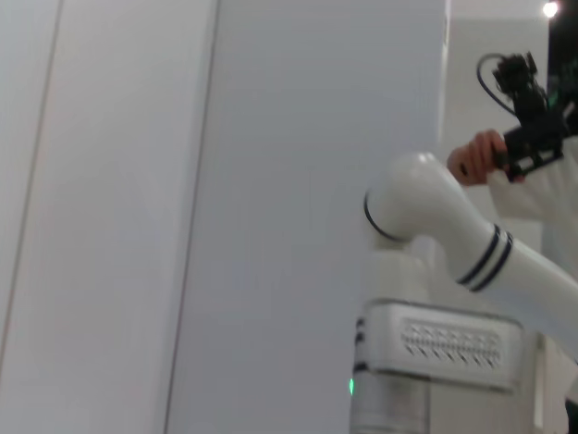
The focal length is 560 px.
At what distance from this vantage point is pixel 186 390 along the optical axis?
0.87 m

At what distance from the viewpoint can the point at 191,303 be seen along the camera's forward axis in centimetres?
89.2

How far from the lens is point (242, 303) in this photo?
876mm

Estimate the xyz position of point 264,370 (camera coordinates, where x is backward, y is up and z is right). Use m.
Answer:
(-0.853, -0.233, -0.036)

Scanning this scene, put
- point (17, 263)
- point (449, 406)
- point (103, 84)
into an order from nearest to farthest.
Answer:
point (17, 263), point (103, 84), point (449, 406)

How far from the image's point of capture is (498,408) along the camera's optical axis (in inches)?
68.09

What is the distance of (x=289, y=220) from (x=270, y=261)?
70mm

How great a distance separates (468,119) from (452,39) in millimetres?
309

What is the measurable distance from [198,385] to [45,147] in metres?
0.46

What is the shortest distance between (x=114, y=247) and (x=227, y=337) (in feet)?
0.84

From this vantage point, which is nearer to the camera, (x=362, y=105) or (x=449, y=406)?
(x=362, y=105)

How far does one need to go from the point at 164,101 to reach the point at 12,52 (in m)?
0.30

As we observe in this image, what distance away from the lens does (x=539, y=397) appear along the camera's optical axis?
68.58 inches

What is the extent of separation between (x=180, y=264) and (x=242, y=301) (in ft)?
0.38

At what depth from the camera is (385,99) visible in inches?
34.65

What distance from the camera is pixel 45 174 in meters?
0.57

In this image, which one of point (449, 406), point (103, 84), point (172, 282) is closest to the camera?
point (103, 84)

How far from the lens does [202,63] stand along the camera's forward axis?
0.93m

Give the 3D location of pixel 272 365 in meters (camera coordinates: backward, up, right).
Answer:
(-0.852, -0.225, -0.025)

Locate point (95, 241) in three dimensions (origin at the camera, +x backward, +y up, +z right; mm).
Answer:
(-664, -28, -227)

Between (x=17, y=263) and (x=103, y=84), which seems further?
(x=103, y=84)

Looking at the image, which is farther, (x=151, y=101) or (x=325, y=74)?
(x=325, y=74)

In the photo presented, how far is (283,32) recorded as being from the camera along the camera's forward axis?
3.072 feet
